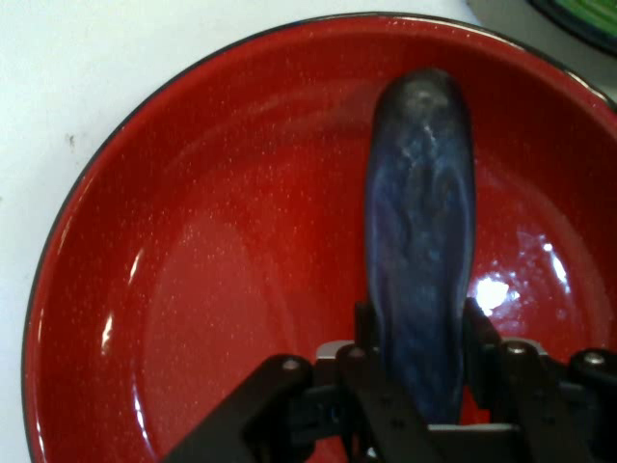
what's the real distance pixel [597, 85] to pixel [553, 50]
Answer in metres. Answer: 0.02
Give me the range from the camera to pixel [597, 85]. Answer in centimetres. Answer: 23
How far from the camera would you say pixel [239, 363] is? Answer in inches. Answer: 9
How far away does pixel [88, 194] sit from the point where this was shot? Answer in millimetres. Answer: 230
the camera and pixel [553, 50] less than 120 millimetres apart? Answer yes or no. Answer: no
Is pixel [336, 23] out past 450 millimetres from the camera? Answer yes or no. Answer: no
